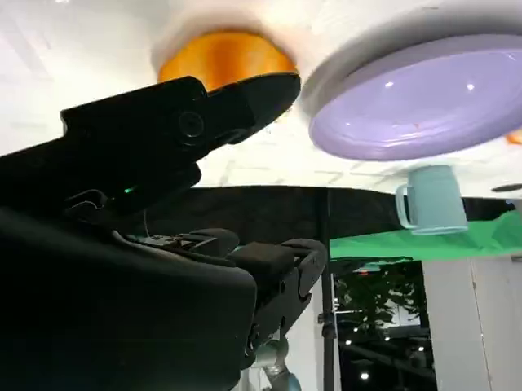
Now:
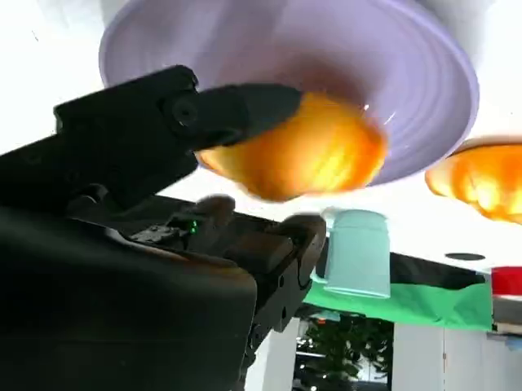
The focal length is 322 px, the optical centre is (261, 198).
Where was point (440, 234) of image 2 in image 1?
[491, 173]
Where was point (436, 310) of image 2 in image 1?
[478, 241]
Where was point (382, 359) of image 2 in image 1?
[412, 302]
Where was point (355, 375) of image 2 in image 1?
[390, 321]
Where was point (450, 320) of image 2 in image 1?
[491, 247]
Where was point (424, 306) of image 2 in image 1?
[467, 239]
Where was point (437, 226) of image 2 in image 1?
[492, 166]
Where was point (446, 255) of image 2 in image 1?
[492, 190]
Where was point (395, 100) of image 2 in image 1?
[494, 88]
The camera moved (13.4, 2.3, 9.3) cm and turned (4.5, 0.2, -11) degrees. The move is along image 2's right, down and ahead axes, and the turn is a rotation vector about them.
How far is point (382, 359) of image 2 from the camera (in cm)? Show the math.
Match in image 1: (412, 302)
Lens distortion: small
Corrected for the turn = (412, 302) rotated by (-4.5, -0.2, 11) degrees = (390, 358)
Parallax in x = 390 − 382 = 8 px, too small to triangulate
Estimated depth ≈ 403.0 cm
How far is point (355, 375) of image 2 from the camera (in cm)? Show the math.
Match in image 1: (390, 321)
Lens distortion: small
Corrected for the turn = (390, 321) rotated by (-4.5, -0.2, 11) degrees = (364, 374)
Parallax in x = 364 − 355 = 9 px, too small to triangulate
Estimated depth ≈ 399.1 cm
